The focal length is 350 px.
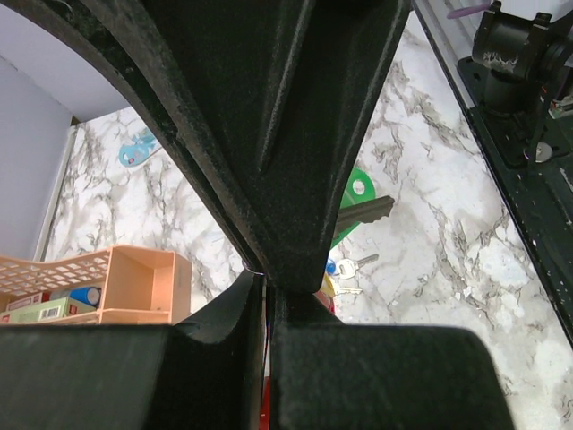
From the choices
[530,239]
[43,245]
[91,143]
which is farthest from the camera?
[91,143]

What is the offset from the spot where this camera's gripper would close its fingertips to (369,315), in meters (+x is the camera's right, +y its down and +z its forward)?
(0.098, 0.091, 0.252)

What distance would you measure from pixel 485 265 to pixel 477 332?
0.075 m

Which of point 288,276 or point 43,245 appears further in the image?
point 43,245

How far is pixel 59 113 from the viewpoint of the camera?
74.8cm

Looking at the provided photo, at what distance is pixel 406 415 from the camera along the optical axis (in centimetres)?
2.8

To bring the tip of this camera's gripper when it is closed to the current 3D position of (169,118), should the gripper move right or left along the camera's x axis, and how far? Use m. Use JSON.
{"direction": "left", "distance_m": 0.025}

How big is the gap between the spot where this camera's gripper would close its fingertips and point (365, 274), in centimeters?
29.5

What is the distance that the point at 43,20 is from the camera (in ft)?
0.289

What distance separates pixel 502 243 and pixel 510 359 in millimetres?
125

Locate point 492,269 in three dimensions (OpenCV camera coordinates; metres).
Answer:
(0.224, 0.055, 0.385)

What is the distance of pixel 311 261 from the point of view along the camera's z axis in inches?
3.66

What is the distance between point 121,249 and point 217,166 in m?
0.425

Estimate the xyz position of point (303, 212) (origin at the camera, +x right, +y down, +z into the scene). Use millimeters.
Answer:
(4, -2, 91)

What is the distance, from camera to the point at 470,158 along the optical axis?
0.451 metres

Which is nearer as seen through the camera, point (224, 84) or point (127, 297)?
point (224, 84)

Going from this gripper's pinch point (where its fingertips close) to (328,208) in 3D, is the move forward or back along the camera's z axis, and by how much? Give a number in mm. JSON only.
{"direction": "back", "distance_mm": 56}

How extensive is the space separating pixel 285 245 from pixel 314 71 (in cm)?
4.4

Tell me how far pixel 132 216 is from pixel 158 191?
5.8 cm

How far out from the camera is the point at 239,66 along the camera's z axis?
0.255ft

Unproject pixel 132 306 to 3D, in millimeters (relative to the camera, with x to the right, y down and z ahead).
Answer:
(-204, 113, 453)

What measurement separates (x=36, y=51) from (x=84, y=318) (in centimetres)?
53.6

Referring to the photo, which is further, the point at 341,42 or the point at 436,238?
the point at 436,238

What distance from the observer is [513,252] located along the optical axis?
386 mm

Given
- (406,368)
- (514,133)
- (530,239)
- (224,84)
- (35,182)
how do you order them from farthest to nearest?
(35,182) → (514,133) → (530,239) → (224,84) → (406,368)

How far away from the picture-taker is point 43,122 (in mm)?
704

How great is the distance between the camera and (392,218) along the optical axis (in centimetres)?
44.6
